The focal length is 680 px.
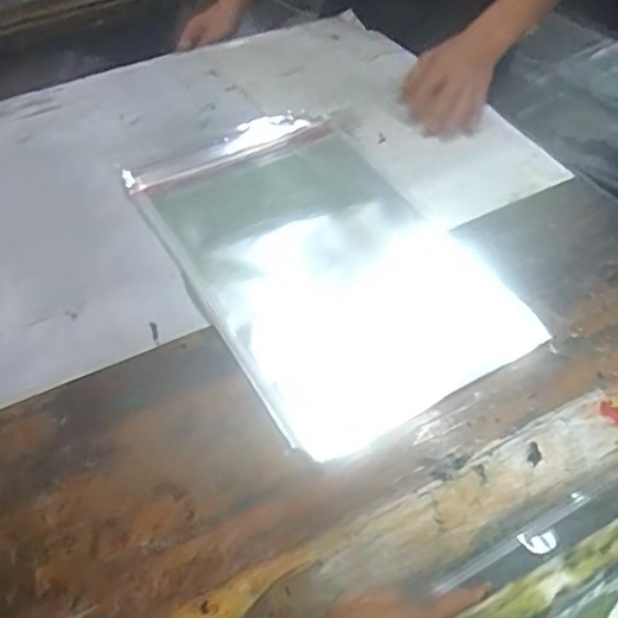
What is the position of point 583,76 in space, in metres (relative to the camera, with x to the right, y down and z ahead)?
(0.628, -0.533, 1.563)

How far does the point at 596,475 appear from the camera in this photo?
0.533 metres

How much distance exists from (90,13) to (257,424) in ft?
3.758

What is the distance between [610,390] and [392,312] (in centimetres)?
20.0

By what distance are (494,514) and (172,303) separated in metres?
0.340

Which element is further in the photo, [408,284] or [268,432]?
[408,284]

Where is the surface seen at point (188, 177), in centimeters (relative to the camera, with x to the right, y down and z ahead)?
(-13.5, -14.7, 75.6)

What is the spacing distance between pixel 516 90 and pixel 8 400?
1261 millimetres

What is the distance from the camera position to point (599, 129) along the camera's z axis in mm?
1434

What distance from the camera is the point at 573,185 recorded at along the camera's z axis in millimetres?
781

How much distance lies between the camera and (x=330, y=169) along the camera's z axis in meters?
0.762

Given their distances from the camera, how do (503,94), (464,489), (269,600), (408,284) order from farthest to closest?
(503,94)
(408,284)
(464,489)
(269,600)

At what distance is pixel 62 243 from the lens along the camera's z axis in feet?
2.200

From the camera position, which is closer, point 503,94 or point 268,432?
point 268,432

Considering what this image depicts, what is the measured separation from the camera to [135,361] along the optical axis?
1.995 ft

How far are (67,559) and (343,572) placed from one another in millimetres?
198

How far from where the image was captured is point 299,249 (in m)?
0.679

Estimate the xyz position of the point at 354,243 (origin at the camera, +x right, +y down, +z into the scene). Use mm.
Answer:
(46, -67, 694)

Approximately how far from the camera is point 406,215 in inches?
28.73

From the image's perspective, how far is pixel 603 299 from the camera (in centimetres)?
66.1

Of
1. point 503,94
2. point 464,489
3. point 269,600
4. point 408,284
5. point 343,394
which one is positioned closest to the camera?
point 269,600

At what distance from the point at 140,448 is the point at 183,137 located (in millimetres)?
416
